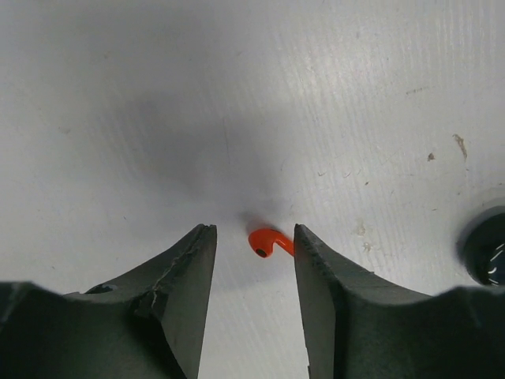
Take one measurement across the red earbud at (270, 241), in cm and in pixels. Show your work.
Physical size ≈ 1.4 cm
Edge pixels: (269, 229), (272, 253)
Size in pixels = √((272 − 269)² + (253 − 229)²) = 24 px
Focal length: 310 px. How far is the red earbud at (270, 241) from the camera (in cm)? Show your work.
Depth = focal length × physical size / size in pixels = 310 × 1.4 / 24 = 18.1 cm
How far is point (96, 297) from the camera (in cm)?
6.1
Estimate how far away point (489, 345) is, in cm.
3.0
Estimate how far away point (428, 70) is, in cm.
14.5
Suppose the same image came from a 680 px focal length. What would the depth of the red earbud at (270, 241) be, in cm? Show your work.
Depth = focal length × physical size / size in pixels = 680 × 1.4 / 24 = 39.7 cm
